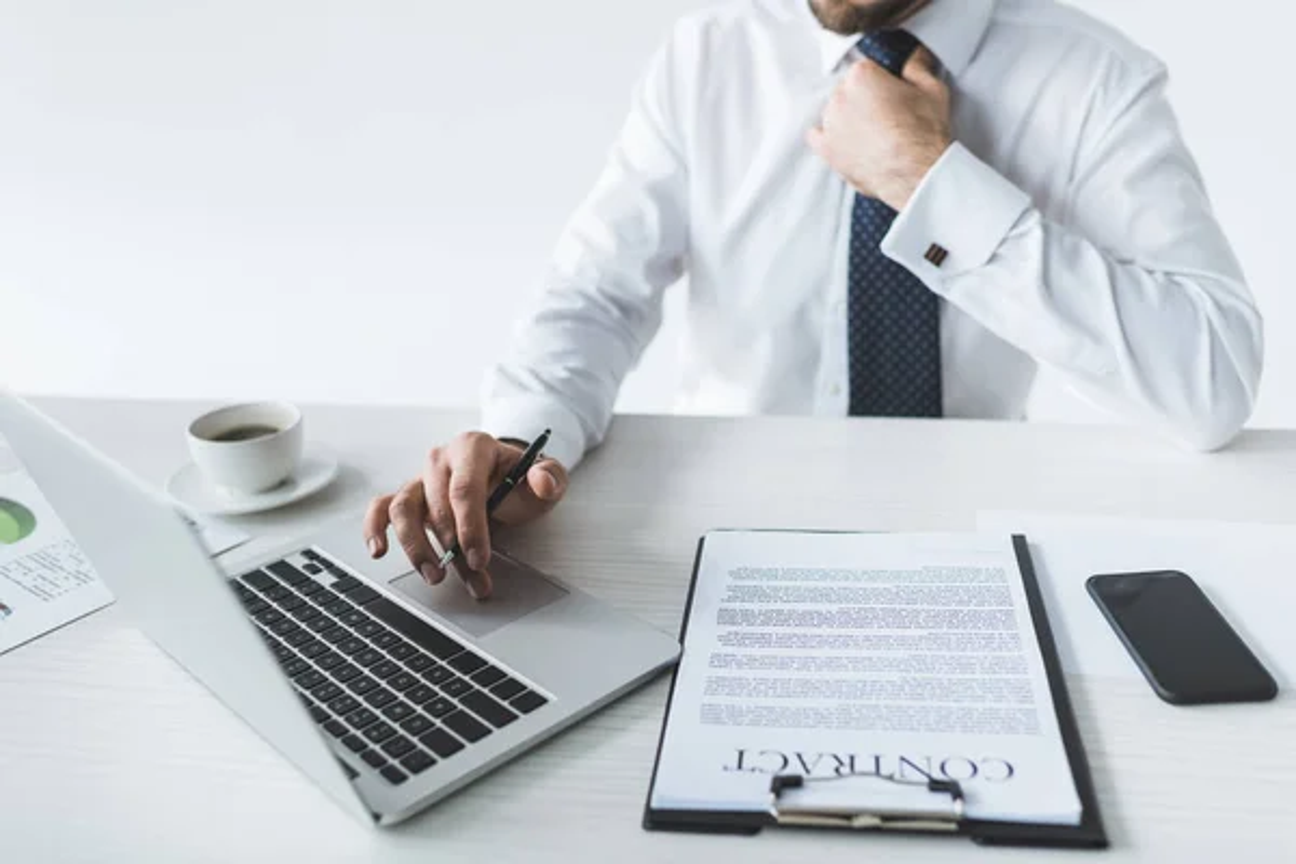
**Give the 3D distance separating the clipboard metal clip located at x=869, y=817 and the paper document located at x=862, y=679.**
11.1 centimeters

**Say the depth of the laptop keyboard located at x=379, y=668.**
Maybe 96.1 centimeters.

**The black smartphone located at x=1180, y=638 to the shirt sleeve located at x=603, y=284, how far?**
Somewhere around 70.7 centimeters.

